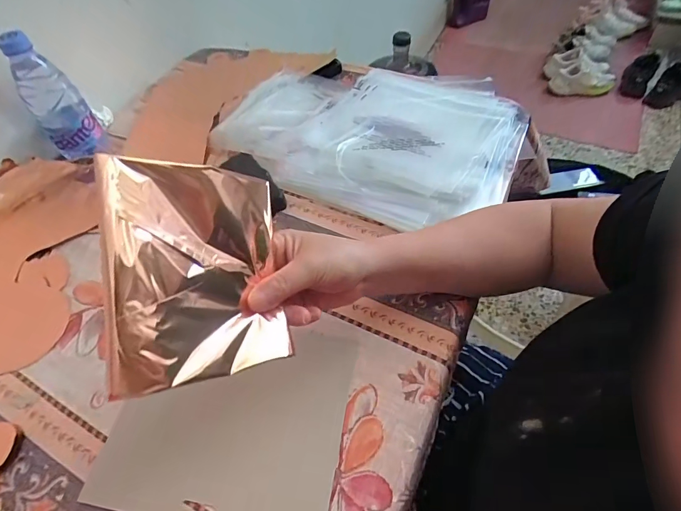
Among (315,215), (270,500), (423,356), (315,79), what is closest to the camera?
(270,500)

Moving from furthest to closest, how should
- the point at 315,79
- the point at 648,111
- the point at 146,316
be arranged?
the point at 648,111 → the point at 315,79 → the point at 146,316

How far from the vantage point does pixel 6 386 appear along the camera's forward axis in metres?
0.36

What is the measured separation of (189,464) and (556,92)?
180.1cm

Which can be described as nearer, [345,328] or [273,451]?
[273,451]

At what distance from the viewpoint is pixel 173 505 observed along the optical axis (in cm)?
30.2

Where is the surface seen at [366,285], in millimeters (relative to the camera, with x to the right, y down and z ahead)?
(22, 25, 334)

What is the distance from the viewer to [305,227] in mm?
460

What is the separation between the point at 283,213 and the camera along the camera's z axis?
0.47m

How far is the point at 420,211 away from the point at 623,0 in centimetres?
213.8

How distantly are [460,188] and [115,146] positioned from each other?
1.619 ft

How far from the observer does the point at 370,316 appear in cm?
38.5

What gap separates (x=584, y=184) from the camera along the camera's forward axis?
78.6 cm

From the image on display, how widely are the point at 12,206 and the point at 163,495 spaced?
437 mm

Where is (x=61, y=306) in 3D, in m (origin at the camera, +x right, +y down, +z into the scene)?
(-0.290, 0.053, 0.410)

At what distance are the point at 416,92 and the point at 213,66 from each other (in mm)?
364

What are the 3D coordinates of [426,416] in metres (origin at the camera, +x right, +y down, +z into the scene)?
(0.072, 0.135, 0.329)

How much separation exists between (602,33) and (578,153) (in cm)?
80.2

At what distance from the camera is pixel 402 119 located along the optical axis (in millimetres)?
541

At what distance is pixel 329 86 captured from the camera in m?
0.58

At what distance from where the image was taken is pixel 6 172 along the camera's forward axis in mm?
507

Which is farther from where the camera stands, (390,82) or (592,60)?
(592,60)

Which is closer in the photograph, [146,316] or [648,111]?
[146,316]
